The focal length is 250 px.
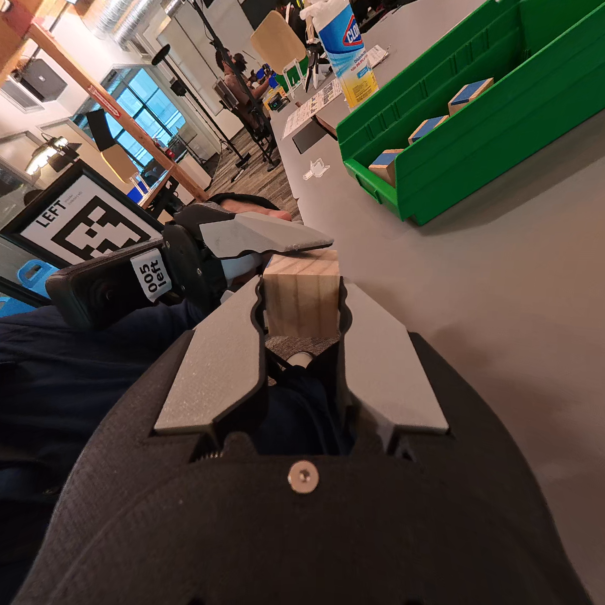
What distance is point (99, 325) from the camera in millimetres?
175

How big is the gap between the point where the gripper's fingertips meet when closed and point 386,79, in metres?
0.86

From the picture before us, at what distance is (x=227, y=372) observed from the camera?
3.01 inches

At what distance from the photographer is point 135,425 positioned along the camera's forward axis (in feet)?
0.20

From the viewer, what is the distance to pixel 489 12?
13.40 inches

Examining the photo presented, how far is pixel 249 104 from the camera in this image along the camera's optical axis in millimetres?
3210

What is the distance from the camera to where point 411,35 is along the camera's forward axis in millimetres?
813

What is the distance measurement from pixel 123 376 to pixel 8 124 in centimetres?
569.3

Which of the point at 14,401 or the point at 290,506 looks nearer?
the point at 290,506

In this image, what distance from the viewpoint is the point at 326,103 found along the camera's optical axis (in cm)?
93.4

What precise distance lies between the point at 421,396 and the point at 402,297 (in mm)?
219

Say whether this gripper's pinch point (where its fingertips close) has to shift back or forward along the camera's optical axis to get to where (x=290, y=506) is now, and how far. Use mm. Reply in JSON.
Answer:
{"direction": "back", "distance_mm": 107}

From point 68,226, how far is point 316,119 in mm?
869

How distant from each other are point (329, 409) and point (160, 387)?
1.122 ft

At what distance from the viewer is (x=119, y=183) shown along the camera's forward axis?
3.65 meters

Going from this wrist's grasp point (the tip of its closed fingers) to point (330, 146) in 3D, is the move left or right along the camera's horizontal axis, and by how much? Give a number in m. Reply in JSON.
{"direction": "right", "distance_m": 0.074}

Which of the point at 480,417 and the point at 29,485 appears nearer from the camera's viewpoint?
the point at 480,417

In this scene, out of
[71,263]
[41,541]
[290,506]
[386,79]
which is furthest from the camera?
[386,79]

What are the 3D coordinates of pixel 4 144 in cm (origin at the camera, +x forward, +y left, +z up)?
(347.1, 407.9, 216.1)

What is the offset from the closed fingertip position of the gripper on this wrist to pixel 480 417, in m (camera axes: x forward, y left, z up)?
(-0.088, -0.046, -0.044)

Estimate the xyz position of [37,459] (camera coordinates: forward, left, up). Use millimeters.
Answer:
(245, 255, -151)

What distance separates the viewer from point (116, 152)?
193.0 centimetres

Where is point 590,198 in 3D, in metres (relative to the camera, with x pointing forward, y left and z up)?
(0.221, -0.251, 0.091)

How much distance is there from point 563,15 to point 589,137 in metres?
0.18

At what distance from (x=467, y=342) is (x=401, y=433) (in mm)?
188

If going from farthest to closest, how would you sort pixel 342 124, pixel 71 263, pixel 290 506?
1. pixel 71 263
2. pixel 342 124
3. pixel 290 506

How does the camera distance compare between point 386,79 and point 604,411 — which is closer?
point 604,411
